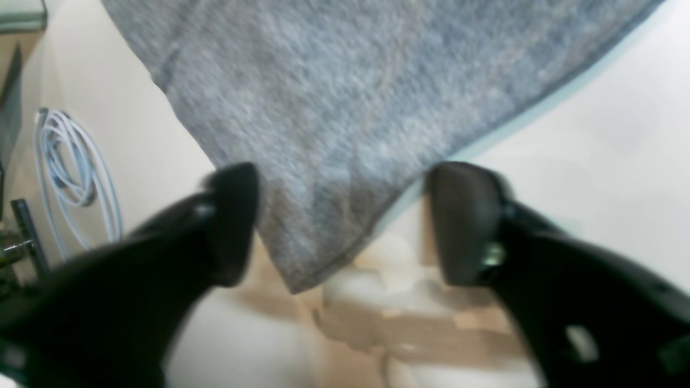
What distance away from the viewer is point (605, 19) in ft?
0.299

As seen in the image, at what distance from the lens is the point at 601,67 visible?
9.6 centimetres

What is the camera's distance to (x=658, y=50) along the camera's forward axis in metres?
0.088

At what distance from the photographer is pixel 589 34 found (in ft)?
0.310

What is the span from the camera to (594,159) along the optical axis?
10.4cm

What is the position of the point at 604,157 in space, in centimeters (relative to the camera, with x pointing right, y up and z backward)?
(8.9, 1.4, -10.2)

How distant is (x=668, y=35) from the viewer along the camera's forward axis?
0.281 feet

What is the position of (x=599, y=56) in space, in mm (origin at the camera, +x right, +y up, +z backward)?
(82, 46, -95)

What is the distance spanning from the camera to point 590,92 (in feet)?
0.326

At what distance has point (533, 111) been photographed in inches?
4.34

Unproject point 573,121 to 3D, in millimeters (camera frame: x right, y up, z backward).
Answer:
(80, 27, -104)

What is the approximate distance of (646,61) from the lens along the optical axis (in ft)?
0.294
